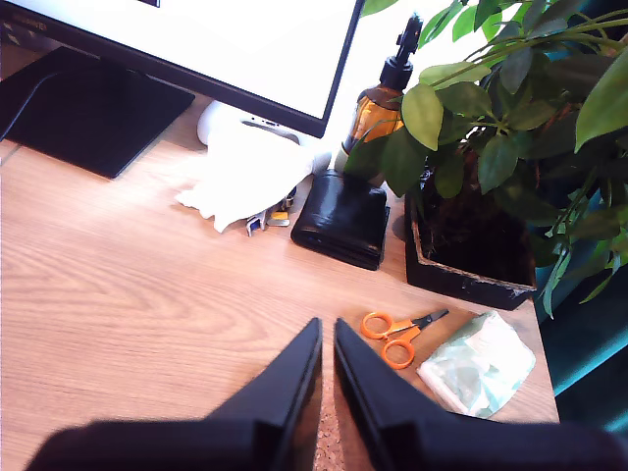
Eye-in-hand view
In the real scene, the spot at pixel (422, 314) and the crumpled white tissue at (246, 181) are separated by 22 centimeters, point to point.
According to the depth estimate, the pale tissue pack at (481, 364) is 37 centimeters from the camera.
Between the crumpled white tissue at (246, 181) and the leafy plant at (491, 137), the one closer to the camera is the leafy plant.
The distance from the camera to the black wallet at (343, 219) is 46 centimeters.
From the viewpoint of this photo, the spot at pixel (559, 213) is 40 centimeters away.
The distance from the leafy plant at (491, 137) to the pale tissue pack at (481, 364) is 18 centimeters.
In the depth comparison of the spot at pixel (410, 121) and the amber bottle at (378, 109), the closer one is the spot at pixel (410, 121).
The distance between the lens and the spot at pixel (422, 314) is 43 centimeters.
